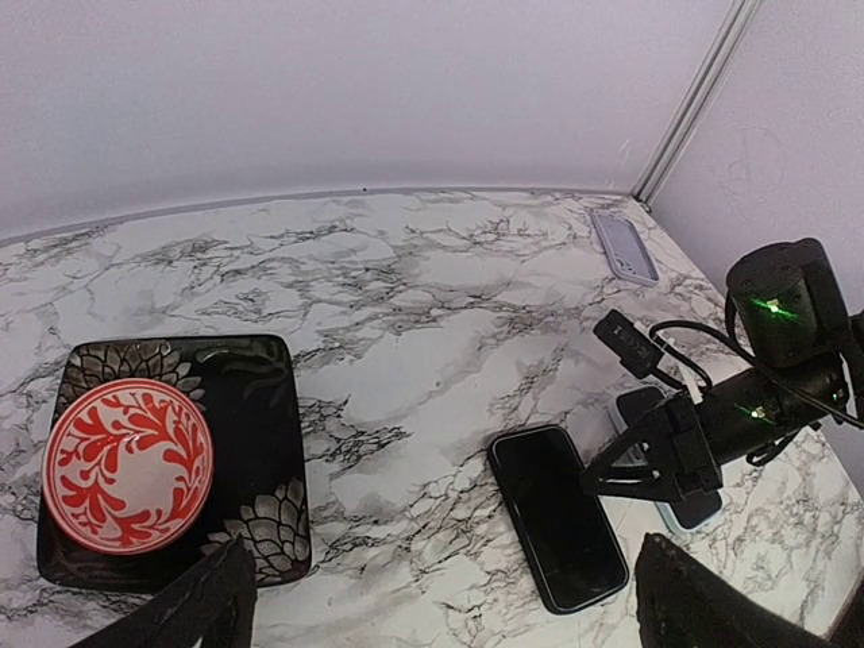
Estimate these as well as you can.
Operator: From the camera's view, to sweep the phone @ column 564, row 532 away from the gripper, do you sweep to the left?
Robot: no
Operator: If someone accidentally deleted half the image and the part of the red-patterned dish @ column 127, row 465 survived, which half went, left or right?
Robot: right
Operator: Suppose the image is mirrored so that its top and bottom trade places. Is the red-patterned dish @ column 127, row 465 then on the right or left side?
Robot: left
